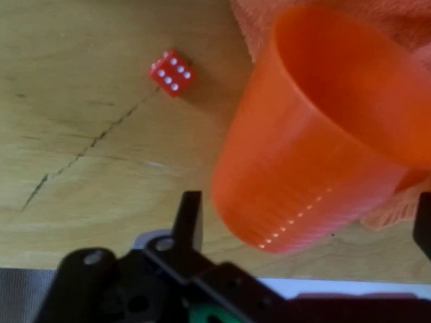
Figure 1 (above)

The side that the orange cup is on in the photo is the right.
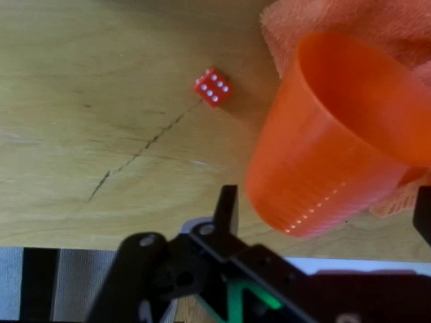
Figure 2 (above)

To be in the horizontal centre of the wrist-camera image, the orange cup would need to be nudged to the left.
